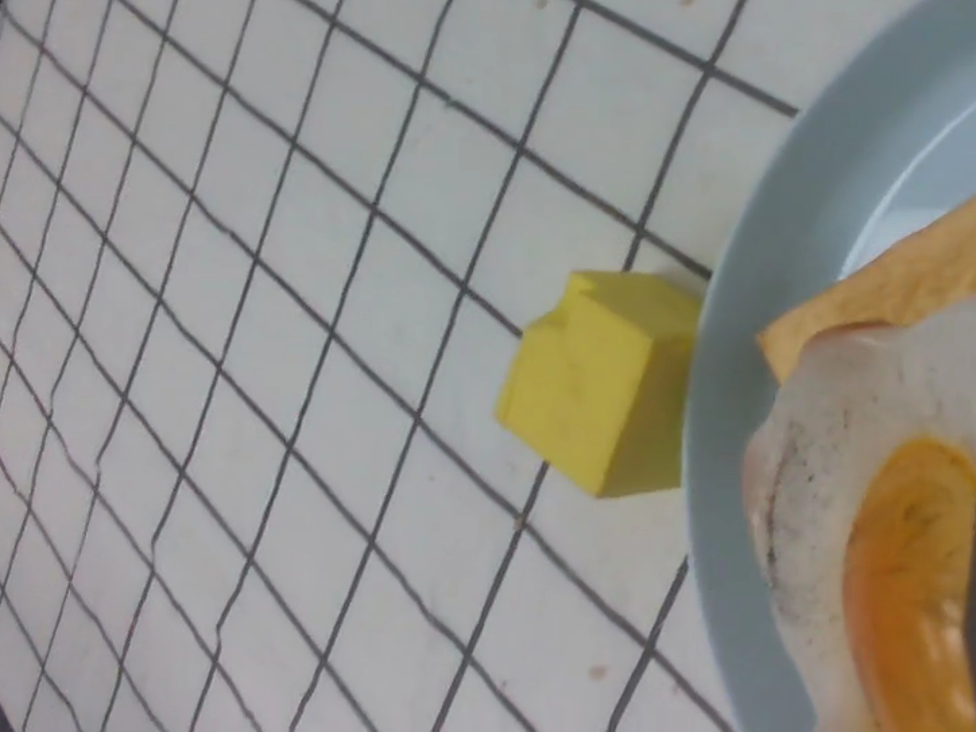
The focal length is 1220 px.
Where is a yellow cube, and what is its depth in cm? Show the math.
Position in the image: (591, 403)
Endpoints: (583, 489), (608, 273)
Apparent size = sqrt((608 - 583)^2 + (489 - 273)^2) = 217 px
True size: about 4.5 cm
Depth = focal length * true size / apparent size = 1220 * 4.5 / 217 = 25.3 cm
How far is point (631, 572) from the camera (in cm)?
28.3
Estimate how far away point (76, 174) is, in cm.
49.6
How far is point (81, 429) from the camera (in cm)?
47.8
